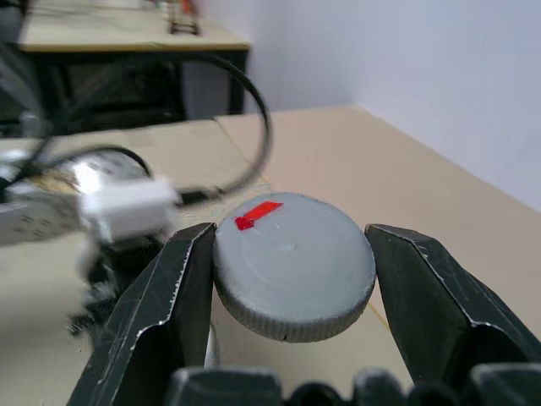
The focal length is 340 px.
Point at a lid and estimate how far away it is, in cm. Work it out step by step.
Position in the image: (293, 265)
Opposite edges: (215, 267), (374, 267)
Span in pixels = 374 − 215 = 159 px
Physical span ≈ 4.3 cm
Depth = focal length × physical span ÷ span in pixels = 340 × 4.3 ÷ 159 = 9.2 cm
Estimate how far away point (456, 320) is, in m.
0.061
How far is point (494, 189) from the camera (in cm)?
61.8
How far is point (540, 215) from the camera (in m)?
0.565
